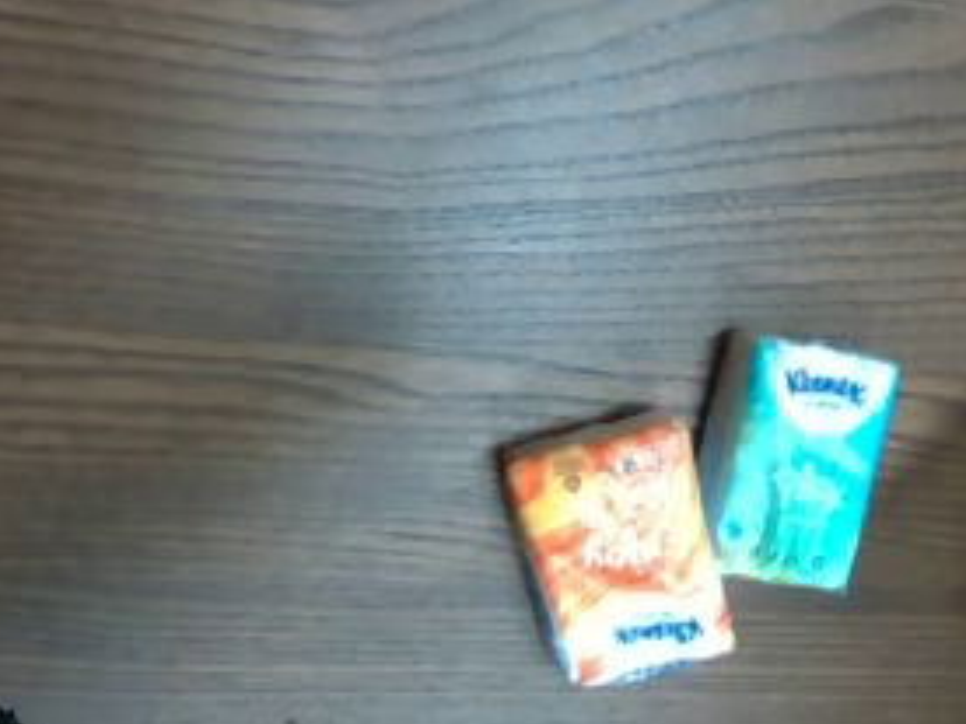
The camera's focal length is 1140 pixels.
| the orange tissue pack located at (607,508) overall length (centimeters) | 8 |
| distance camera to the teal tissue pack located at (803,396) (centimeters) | 34 |
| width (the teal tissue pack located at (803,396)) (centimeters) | 5 |
